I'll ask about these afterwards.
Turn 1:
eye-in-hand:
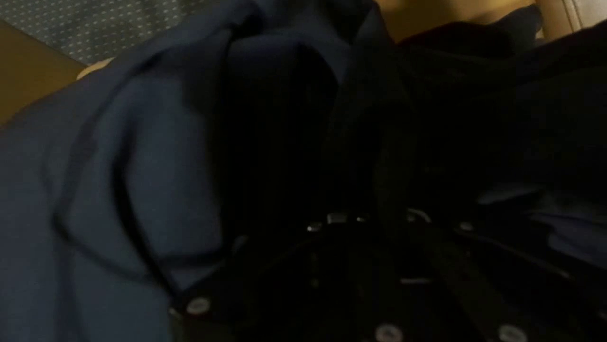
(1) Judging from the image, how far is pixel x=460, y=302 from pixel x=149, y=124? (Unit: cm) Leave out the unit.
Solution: 13.7
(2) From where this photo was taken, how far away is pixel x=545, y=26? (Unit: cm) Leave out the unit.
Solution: 37.0
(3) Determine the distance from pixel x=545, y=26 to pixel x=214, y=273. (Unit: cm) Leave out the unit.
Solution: 43.1
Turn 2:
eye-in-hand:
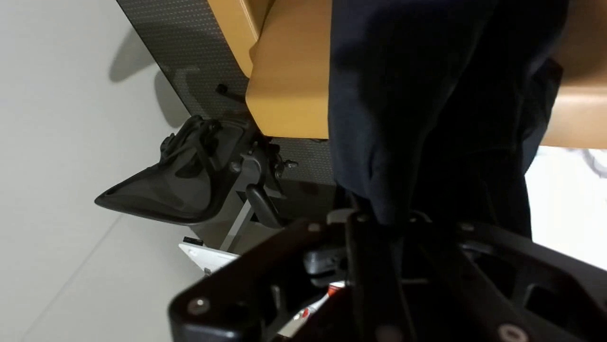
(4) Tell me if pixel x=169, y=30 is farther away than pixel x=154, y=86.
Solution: No.
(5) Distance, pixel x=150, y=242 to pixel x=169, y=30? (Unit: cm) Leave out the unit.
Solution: 131.8
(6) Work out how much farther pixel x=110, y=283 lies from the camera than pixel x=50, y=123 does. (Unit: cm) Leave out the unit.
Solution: 43.3
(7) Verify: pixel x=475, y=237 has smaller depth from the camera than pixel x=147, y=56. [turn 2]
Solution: Yes.
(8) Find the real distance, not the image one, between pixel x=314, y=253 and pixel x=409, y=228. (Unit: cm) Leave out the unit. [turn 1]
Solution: 3.4
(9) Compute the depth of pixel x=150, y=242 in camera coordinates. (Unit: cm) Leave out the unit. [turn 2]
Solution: 227.7
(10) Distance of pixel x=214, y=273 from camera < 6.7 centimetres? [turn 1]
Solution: No.
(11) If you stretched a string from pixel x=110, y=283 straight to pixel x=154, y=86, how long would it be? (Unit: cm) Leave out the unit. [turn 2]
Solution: 120.9
